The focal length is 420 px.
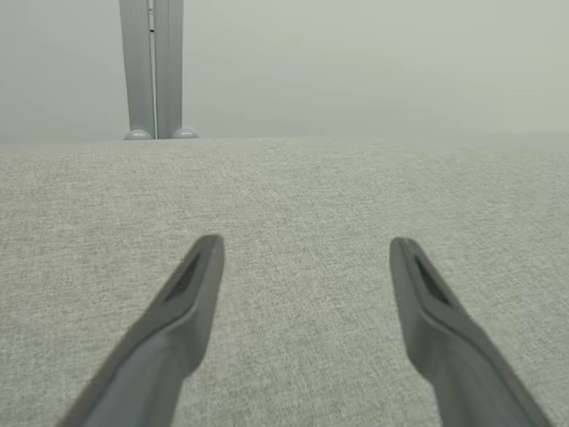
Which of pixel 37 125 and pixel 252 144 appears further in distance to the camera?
pixel 37 125

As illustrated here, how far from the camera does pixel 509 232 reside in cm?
25.1

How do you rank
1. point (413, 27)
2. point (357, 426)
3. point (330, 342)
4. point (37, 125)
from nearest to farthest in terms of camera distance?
1. point (357, 426)
2. point (330, 342)
3. point (37, 125)
4. point (413, 27)

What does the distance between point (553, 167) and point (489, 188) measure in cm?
10.9

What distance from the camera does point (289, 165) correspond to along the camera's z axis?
0.30m

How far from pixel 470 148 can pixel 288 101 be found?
0.34m

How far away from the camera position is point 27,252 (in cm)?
18.2

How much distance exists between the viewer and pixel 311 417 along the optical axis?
13.6 cm

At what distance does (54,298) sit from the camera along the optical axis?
16.2 cm

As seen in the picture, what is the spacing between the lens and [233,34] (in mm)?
573

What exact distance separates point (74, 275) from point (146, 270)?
0.094 feet

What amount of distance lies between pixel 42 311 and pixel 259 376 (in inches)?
3.38

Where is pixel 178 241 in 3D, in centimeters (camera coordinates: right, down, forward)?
(-5.1, 1.3, 20.2)

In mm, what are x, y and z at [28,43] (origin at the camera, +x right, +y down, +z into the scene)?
(-304, -203, 499)

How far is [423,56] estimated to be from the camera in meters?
0.69

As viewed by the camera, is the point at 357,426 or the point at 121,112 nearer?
the point at 357,426

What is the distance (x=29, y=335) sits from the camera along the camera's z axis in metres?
0.15

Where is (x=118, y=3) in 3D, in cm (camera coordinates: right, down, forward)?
(-20.1, -25.3, 50.9)

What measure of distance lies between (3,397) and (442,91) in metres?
0.77

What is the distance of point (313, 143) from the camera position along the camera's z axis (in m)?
0.35

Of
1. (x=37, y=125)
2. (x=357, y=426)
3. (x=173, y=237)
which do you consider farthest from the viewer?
(x=37, y=125)

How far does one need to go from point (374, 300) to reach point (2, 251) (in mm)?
164
